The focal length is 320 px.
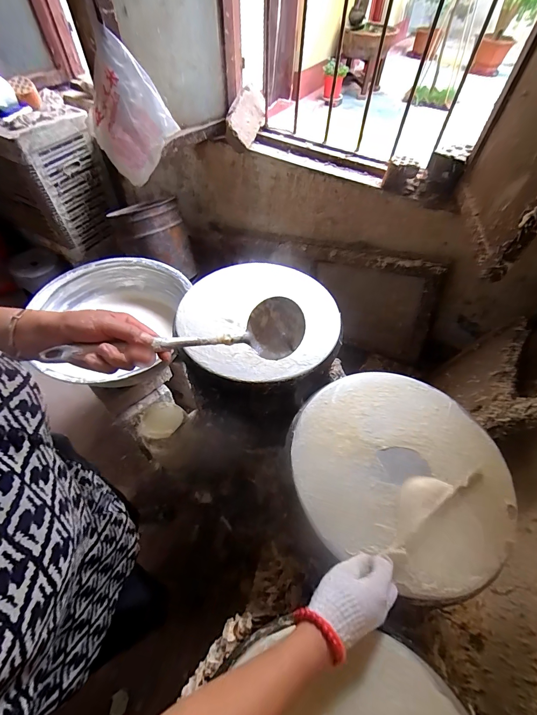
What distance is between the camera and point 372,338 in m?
1.481

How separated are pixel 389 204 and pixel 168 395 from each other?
1060mm

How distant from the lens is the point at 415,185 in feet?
3.676

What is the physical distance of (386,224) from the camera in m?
1.173

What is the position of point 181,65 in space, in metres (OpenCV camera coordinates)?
(-0.334, -1.122, 1.226)

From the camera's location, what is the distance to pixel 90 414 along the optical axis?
1.575m

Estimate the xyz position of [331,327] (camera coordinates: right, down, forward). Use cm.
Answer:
(14.2, -6.8, 72.3)

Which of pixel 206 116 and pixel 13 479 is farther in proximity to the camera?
pixel 206 116

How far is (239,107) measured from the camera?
133.6 centimetres

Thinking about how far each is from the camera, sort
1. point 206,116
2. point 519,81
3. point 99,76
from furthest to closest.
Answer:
point 206,116 > point 99,76 > point 519,81

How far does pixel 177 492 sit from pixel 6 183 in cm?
192.5

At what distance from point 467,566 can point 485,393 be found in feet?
1.919

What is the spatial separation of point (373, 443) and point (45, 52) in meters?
2.808

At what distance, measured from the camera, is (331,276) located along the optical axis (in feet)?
4.587

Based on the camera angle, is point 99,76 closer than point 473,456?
No

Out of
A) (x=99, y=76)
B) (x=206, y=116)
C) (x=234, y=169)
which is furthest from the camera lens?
(x=234, y=169)

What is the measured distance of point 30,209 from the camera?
6.080ft

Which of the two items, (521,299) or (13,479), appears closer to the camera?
(13,479)

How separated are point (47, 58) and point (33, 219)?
37.40 inches

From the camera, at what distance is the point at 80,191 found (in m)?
1.884

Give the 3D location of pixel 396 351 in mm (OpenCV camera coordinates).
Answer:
(587, -26, 1466)

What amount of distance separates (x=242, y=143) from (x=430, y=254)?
2.942ft

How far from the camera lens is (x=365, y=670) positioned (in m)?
0.401
